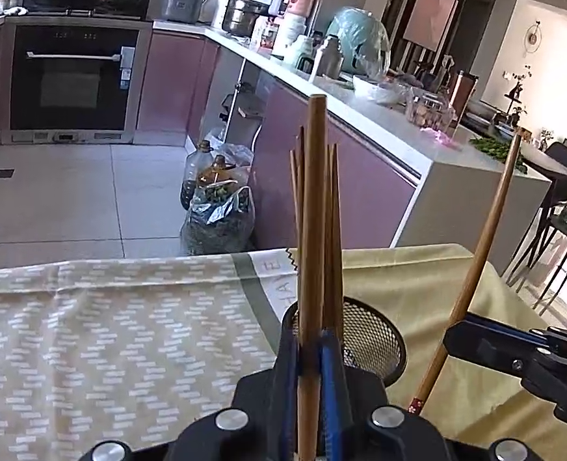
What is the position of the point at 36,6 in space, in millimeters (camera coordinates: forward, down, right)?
(1756, -1315, -1479)

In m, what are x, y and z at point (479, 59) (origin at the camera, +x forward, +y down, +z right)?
(3.979, -2.018, 2.263)

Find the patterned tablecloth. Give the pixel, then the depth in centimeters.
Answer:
(75, 349), 29.7 centimeters

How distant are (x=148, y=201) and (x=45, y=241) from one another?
587 millimetres

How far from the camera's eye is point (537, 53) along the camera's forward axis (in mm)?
4060

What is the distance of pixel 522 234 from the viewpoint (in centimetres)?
115.1

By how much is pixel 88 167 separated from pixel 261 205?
3.754 feet

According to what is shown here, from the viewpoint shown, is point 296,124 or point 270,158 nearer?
point 296,124

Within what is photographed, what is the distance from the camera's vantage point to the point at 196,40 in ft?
7.19

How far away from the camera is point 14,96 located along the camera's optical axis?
1.87 m

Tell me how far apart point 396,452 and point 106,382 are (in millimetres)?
281

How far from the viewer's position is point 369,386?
0.10m

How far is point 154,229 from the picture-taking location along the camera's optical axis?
68.44 inches

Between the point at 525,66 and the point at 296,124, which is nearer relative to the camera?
the point at 296,124

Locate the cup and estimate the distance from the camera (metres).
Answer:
[374, 342], 0.288 metres

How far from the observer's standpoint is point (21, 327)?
29.2 centimetres

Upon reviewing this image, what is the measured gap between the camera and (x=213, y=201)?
1528mm

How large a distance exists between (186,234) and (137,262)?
1.17 meters

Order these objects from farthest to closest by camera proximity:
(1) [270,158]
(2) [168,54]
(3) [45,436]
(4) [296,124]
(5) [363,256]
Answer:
(2) [168,54]
(1) [270,158]
(4) [296,124]
(5) [363,256]
(3) [45,436]
